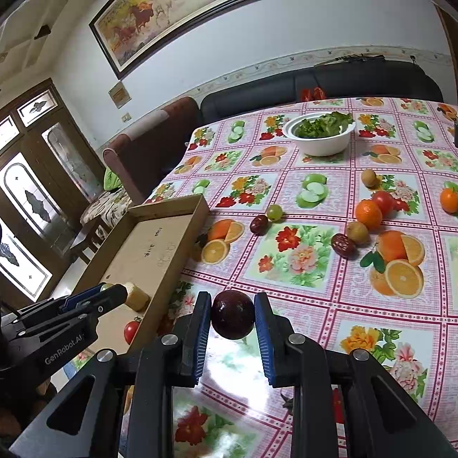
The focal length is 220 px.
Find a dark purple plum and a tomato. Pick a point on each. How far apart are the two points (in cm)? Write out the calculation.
Dark purple plum: at (233, 314), depth: about 11.4 cm
Tomato: at (382, 202), depth: about 21.5 cm
Offset in the image plane: about 20.5 cm
Depth offset = 21.5 - 11.4 = 10.1 cm
Total distance = sqrt(offset in the image plane^2 + depth offset^2) = sqrt(20.5^2 + 10.1^2) = 22.9 cm
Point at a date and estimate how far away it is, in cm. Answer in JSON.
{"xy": [259, 224], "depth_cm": 29.3}
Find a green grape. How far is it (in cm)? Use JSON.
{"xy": [274, 212], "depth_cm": 29.5}
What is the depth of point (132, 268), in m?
0.346
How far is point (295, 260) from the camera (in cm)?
24.6
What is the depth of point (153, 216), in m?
0.436
